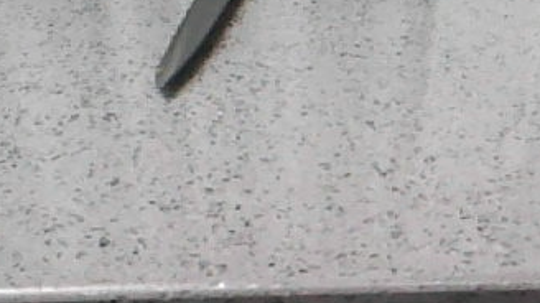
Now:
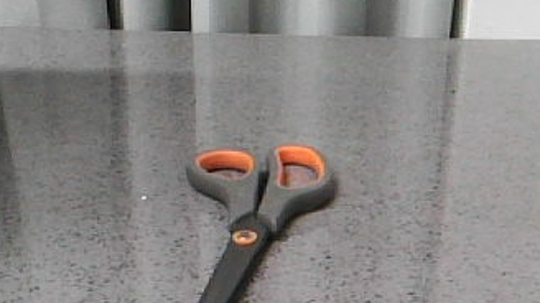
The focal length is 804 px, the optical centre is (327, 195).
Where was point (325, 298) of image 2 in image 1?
[309, 42]
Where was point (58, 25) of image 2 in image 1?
out of view
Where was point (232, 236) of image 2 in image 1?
out of view
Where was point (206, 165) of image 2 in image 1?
out of view
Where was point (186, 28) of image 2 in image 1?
out of view
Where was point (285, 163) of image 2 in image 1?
out of view
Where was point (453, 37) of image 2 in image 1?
out of view
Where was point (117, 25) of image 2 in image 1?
out of view
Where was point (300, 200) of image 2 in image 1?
out of view
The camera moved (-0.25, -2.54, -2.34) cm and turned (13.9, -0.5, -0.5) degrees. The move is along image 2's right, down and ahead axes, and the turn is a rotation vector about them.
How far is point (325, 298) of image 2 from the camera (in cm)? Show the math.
In image 1: (309, 42)
Lens distortion: small
Without the rotation = (309, 42) rotated by (-13.9, 0.5, 0.5) degrees = (317, 239)
Disparity in y = 239 - 298 = -59 px
Pixels from centre = 239 - 195 = 44 px
Depth = (focal length * move down - pixels from centre * move ahead) / disparity = (804 * (-2.54) - 44 * (-2.34)) / (-59) = (-2042.16 - (-102.96)) / (-59) = -1939.2 / (-59) = 32.9 cm
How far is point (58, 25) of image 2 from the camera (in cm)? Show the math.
In image 1: out of view, so can't triangulate
Depth by eye: about 77.0 cm
